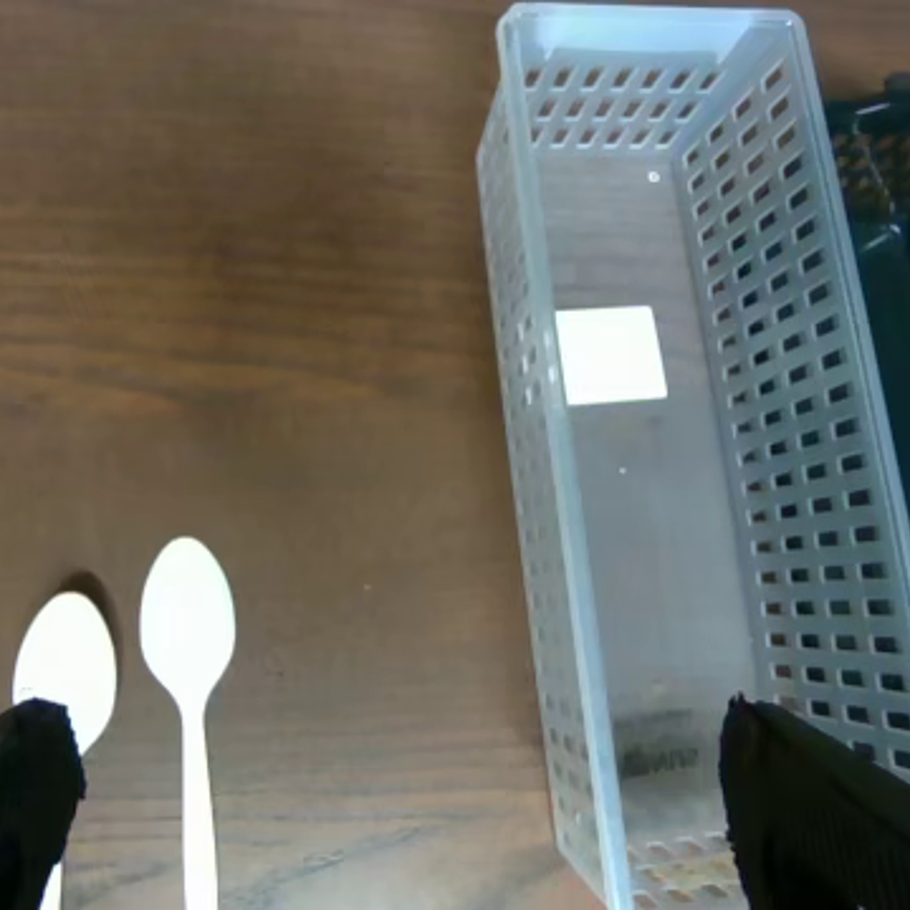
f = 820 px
In the gripper's forward direction, the gap from the tips to the white spoon @ 66,653 measures 179 mm.
Aligning the TCP with the white spoon @ 66,653 requires a shift to the left.
